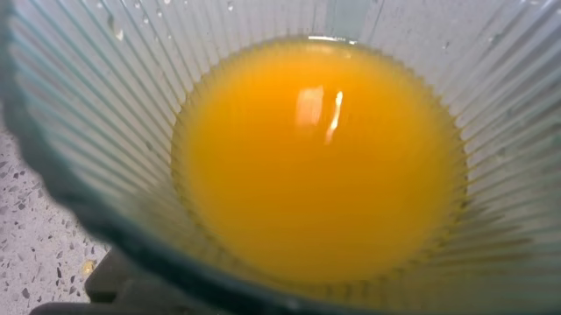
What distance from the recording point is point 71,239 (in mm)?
125

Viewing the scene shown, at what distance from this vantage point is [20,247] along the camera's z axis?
124 millimetres

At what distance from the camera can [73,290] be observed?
0.381 ft

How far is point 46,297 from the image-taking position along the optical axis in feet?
0.38

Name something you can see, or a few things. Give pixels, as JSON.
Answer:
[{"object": "cup", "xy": [79, 104]}]

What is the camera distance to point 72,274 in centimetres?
11.9
